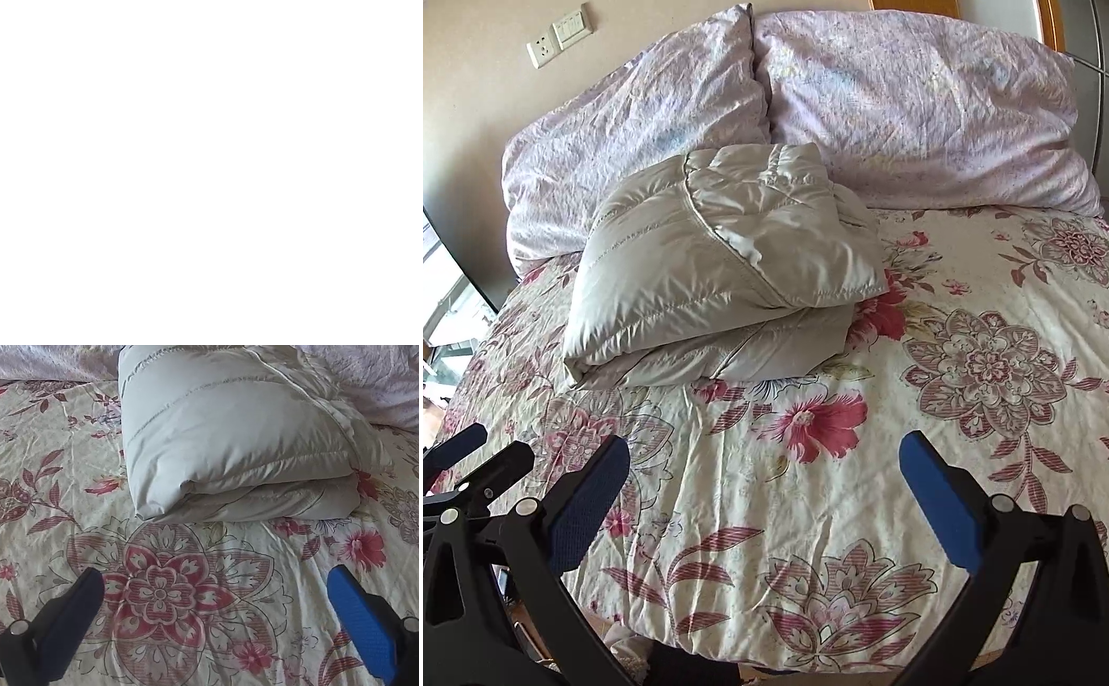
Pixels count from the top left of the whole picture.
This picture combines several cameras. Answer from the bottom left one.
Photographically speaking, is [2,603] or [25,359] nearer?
[2,603]

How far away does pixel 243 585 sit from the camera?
8.93 inches

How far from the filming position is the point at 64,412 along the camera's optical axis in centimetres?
33.9

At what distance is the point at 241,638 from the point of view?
198 millimetres

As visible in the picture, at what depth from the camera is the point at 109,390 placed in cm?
38.2

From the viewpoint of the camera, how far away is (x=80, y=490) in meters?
0.256

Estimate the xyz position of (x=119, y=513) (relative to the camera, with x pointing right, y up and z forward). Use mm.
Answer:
(-86, 1, 248)

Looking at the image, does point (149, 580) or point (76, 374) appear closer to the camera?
point (149, 580)

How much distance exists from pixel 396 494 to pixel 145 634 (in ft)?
1.263

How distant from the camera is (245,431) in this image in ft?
0.689

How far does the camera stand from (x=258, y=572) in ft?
0.775

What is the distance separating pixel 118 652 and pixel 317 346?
1.800 feet

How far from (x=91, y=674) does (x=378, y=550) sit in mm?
309

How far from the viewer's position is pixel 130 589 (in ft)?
0.681

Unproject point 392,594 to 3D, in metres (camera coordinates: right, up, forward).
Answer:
(0.194, -0.089, 0.231)

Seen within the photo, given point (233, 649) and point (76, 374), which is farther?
point (76, 374)

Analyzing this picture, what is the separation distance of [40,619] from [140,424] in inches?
7.75

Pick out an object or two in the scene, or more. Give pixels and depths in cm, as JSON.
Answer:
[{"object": "beige quilted puffer jacket", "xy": [236, 427], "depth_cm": 21.1}]
